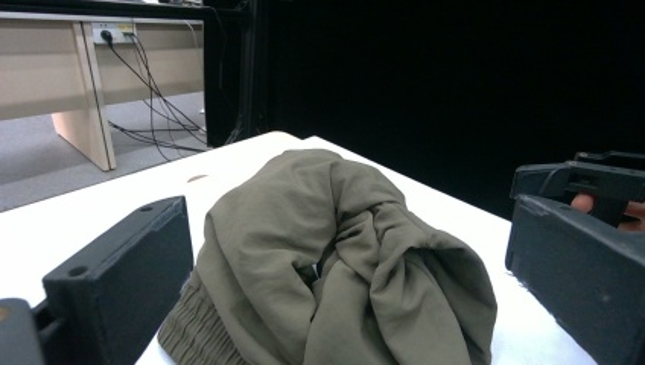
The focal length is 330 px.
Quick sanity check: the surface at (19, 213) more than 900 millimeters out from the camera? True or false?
false
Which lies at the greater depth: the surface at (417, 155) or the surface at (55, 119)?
surface at (55, 119)
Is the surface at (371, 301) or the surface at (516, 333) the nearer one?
surface at (371, 301)
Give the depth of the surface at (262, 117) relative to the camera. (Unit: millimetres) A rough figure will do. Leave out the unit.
1520
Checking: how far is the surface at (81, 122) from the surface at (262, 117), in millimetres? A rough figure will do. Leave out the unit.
971
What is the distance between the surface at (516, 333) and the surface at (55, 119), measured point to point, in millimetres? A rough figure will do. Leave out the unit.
2488
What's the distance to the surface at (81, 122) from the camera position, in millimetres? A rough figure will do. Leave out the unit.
1676
